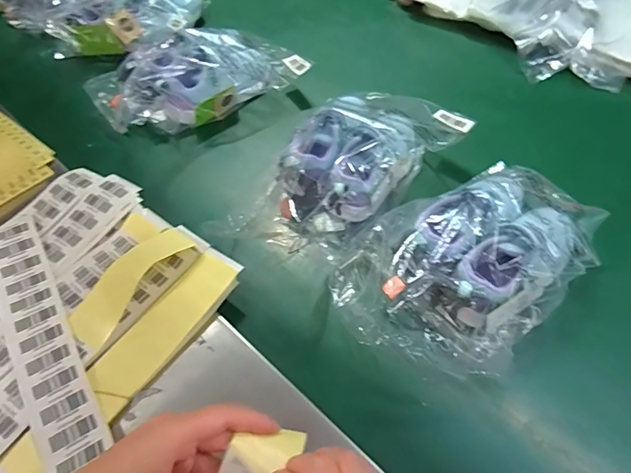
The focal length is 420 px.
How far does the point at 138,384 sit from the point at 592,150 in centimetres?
76.0

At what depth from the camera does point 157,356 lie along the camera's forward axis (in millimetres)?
418

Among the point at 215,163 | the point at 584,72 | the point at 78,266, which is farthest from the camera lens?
the point at 584,72

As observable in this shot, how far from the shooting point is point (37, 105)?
27.11 inches

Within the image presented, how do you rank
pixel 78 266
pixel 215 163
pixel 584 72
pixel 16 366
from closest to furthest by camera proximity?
pixel 16 366, pixel 78 266, pixel 215 163, pixel 584 72

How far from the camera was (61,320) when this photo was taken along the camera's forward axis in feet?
1.430

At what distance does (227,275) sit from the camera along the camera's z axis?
45.5cm

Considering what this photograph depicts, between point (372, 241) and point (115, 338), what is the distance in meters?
0.295

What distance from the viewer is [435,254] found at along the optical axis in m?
0.437

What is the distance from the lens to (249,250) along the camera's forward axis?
1.717 feet

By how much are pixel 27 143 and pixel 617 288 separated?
938mm

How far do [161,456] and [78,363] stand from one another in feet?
0.612

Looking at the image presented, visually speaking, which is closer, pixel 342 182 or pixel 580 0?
pixel 342 182

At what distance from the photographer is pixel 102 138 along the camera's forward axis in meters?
0.648

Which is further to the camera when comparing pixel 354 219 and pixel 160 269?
pixel 354 219

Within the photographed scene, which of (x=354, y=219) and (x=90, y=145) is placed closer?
(x=354, y=219)

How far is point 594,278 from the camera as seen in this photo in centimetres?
71.9

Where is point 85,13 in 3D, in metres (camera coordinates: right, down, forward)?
(-0.391, -0.379, 0.730)

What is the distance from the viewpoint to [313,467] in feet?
0.823

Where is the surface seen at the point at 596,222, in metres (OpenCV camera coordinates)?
(0.328, -0.016, 0.484)

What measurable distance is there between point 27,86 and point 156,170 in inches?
12.12

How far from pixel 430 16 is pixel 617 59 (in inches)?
13.12

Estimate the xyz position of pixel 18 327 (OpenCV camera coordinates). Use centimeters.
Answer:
(-29.6, 9.1, 43.0)
